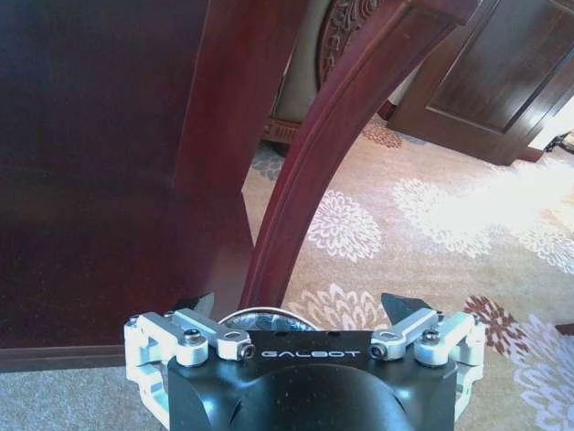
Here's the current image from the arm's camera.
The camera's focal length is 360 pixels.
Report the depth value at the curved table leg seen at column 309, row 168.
49.5cm
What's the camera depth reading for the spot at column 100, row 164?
79.4cm
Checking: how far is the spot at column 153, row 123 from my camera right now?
76.5cm
